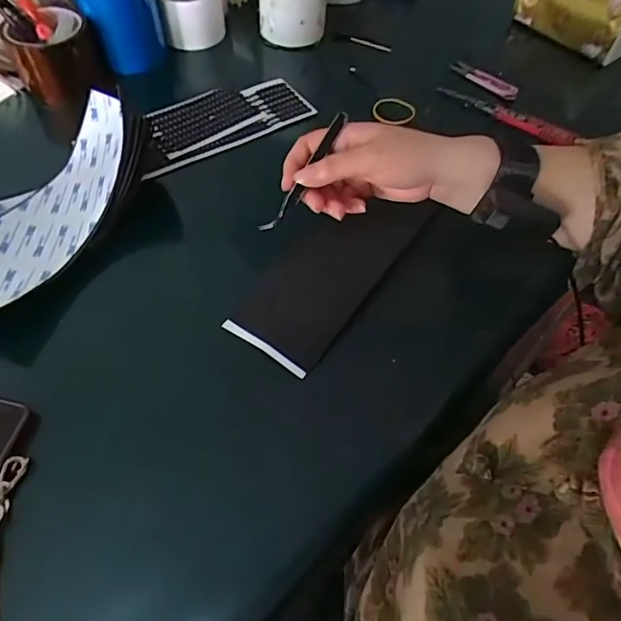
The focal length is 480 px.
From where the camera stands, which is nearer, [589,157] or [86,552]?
[86,552]

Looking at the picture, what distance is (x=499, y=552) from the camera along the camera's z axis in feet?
0.850

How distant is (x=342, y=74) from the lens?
716 millimetres

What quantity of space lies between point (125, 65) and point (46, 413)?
43.9 centimetres

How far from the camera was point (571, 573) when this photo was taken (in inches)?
9.08

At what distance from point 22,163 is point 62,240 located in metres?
0.273

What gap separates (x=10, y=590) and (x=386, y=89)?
75.6cm

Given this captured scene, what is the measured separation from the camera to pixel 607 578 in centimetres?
21.7

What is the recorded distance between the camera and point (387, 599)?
345 millimetres

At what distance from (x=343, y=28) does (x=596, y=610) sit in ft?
2.525

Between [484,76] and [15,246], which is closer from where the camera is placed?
[15,246]

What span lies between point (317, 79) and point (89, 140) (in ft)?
1.252

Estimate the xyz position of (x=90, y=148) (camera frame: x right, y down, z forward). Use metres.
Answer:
(-0.214, -0.158, 0.469)

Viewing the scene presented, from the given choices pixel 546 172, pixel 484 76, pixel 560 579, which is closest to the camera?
pixel 560 579

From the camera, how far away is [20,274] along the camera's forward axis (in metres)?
0.404

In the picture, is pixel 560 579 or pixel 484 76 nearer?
pixel 560 579

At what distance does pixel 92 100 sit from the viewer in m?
0.467

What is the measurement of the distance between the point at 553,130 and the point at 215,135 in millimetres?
379

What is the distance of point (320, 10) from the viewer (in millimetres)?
612

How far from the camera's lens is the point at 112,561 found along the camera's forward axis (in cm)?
35.0

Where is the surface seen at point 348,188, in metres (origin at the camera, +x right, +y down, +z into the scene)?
(0.034, -0.111, 0.434)

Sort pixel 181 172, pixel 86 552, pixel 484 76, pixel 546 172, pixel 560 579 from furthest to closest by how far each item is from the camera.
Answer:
pixel 484 76 → pixel 181 172 → pixel 546 172 → pixel 86 552 → pixel 560 579

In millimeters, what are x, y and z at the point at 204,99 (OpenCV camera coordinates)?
(-124, -247, 564)
